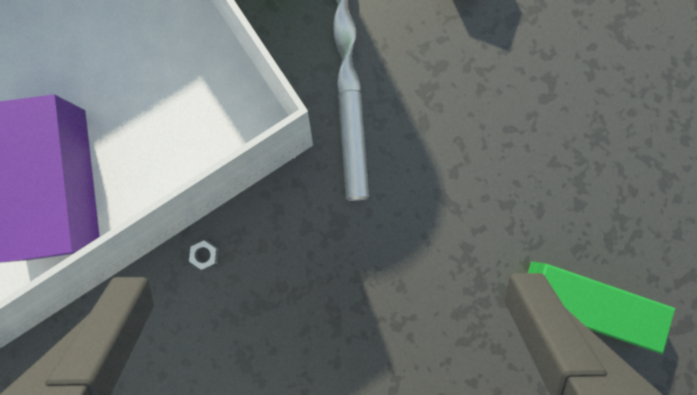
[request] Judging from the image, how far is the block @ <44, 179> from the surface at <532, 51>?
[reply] Around 10.2 inches, point to point.
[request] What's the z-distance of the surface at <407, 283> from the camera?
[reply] Depth: 10.3 inches.
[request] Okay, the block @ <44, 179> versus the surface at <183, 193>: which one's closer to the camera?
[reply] The surface at <183, 193> sits closer.
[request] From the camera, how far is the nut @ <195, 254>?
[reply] Maybe 10.0 inches.
